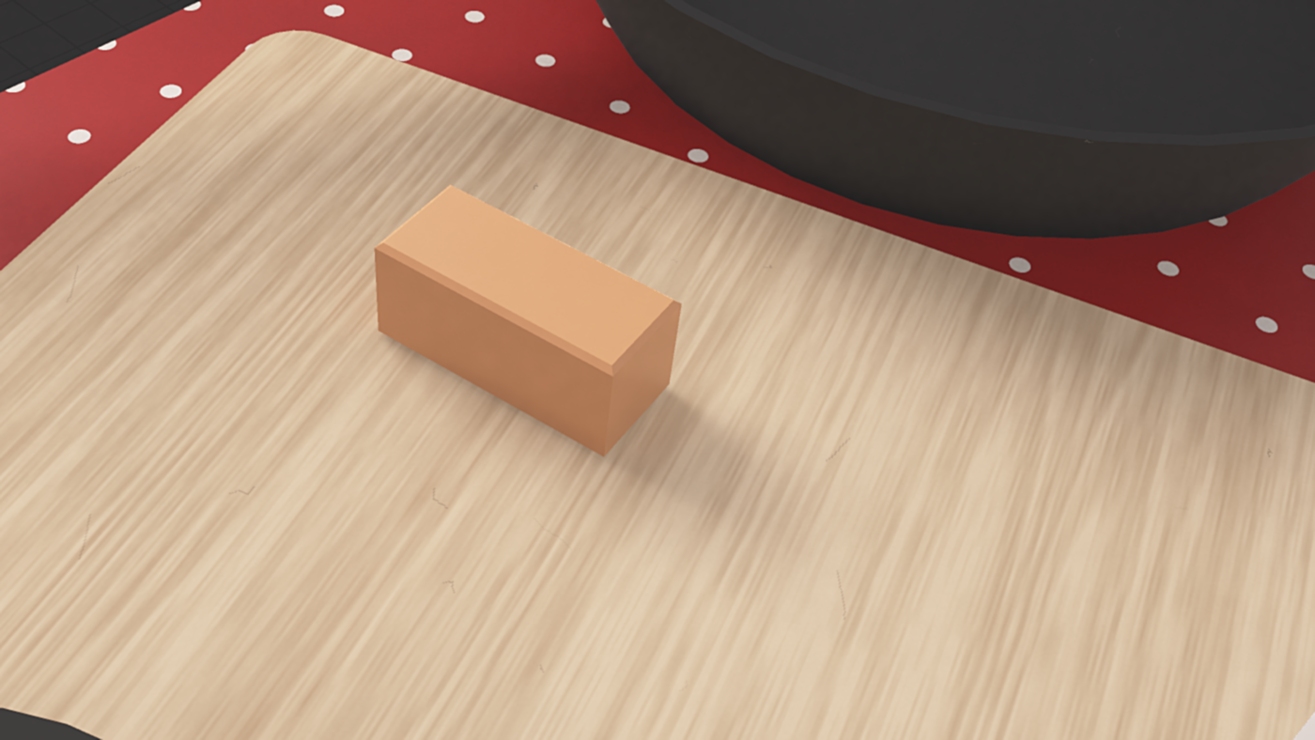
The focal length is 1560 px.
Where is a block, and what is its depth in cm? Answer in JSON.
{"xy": [526, 317], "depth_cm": 26.7}
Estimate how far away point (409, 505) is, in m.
0.266
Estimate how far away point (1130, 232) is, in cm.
33.3
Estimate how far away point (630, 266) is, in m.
0.313
